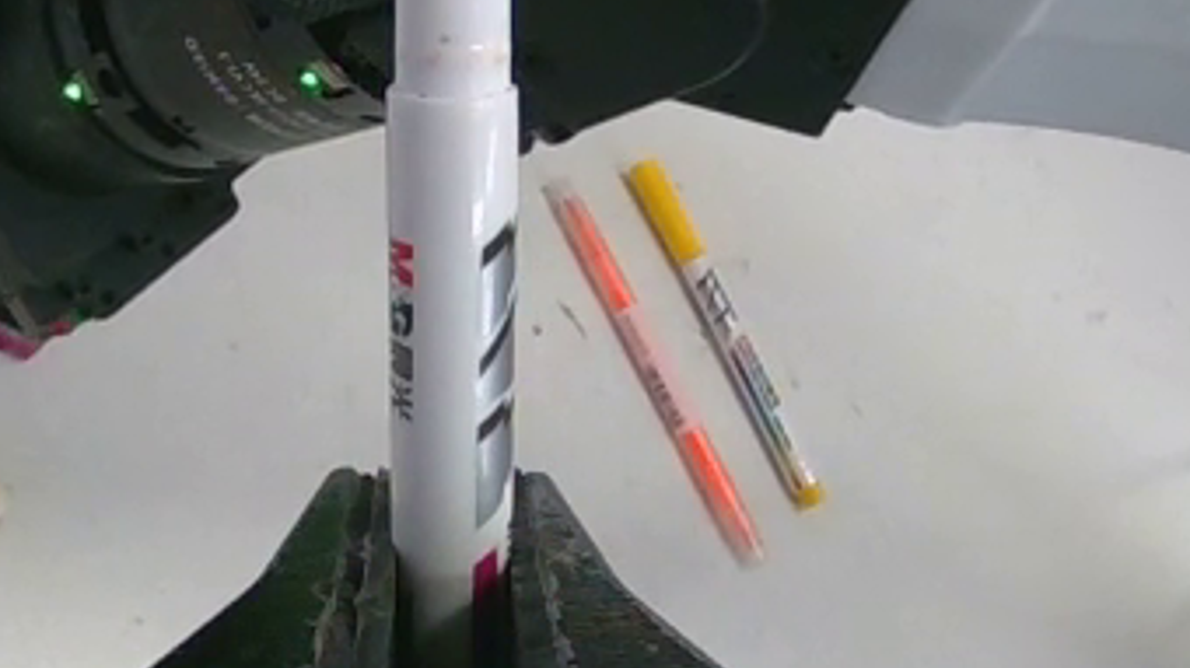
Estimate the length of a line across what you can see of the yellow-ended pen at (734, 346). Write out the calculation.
Real size ≈ 13.9 cm
Opposite edges: (641, 166), (816, 505)
Size in pixels = √((816 - 641)² + (505 - 166)²) = 382 px
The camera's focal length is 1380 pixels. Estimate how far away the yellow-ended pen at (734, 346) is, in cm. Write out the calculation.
Distance = focal length · real size / size in pixels = 1380 · 13.9 / 382 = 50.2 cm
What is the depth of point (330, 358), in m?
0.429
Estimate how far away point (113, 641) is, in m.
0.364
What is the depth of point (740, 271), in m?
0.528
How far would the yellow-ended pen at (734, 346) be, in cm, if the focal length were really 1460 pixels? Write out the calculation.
Distance = focal length · real size / size in pixels = 1460 · 13.9 / 382 = 53.1 cm
